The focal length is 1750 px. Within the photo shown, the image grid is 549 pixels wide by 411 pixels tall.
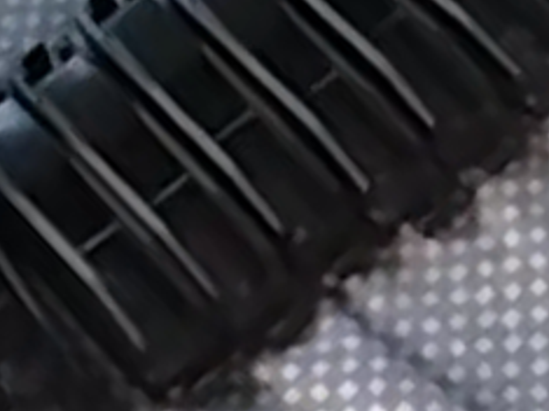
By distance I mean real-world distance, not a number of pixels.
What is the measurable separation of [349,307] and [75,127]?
0.06 metres

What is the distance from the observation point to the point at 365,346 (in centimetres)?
32.9

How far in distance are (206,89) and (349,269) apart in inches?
1.75

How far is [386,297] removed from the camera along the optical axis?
338mm

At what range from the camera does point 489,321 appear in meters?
0.34

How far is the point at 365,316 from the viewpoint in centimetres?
33.6

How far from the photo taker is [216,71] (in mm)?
342

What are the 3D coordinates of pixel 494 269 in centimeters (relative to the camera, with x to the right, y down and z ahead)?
(4.2, 1.2, 33.9)

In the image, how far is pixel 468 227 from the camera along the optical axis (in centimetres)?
34.2

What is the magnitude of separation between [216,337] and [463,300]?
0.05 m

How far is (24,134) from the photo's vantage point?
33.9 cm

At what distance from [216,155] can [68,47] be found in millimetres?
41

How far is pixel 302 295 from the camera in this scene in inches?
13.10

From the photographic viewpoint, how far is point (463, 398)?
1.068ft

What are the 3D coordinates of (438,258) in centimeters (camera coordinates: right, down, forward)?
(3.2, 1.0, 34.1)

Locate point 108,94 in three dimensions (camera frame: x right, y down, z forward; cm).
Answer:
(-3.2, -2.2, 34.1)

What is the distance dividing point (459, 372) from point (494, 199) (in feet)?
0.12
